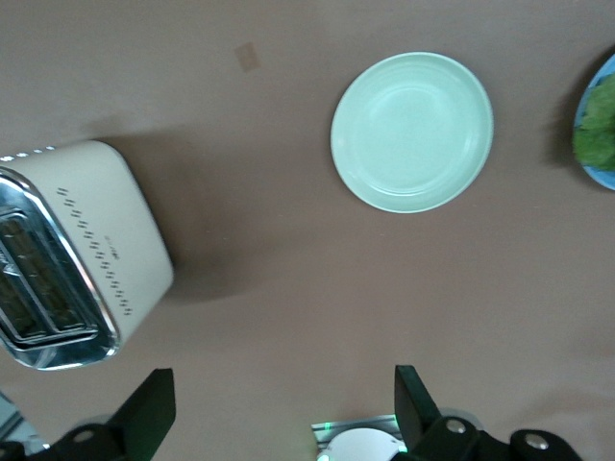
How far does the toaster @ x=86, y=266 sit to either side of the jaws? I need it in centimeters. The side offset from the fingertips to the toaster @ x=86, y=266 works out to 23.6 centimeters to the left.
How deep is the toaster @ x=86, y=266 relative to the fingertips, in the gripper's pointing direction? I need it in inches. The gripper's remaining advance to be level with the toaster @ x=86, y=266 is 9.6 inches.
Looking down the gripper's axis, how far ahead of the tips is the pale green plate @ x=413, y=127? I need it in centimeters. The fingertips would draw level with the pale green plate @ x=413, y=127 after a forward move of 33.2 centimeters.
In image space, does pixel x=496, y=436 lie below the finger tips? Yes.
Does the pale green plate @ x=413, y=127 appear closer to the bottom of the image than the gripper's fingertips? No.
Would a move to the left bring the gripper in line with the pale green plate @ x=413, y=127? no
